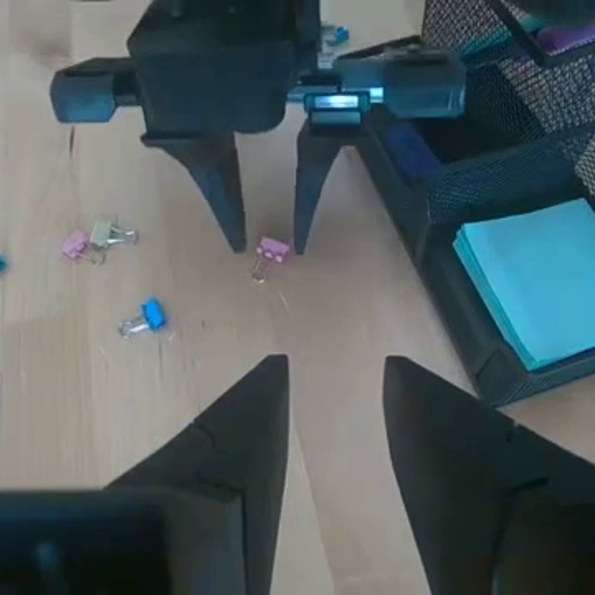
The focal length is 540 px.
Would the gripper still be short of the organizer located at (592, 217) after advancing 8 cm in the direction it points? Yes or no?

Yes

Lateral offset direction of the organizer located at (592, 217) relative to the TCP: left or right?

right

